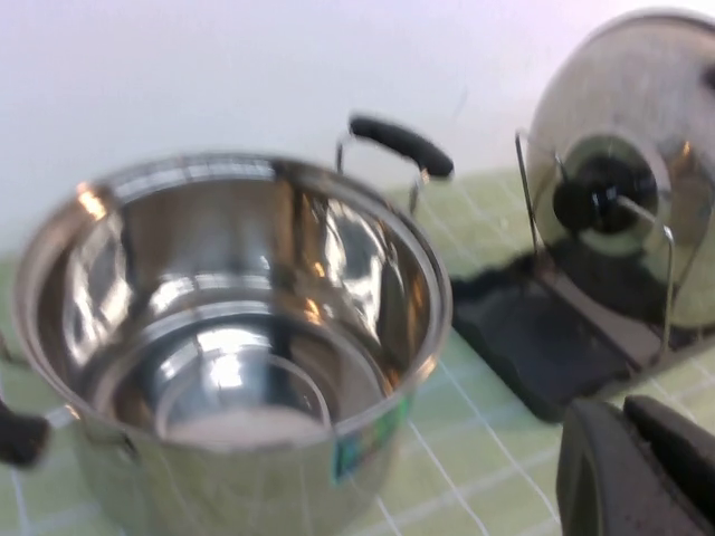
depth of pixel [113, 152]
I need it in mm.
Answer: 557
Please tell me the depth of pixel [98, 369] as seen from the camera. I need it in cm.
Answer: 44.4
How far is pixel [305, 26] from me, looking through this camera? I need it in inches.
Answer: 21.5
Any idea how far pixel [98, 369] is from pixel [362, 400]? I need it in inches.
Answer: 7.1
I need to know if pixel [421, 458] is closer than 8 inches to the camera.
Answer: No
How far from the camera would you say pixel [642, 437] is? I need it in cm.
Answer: 9.6
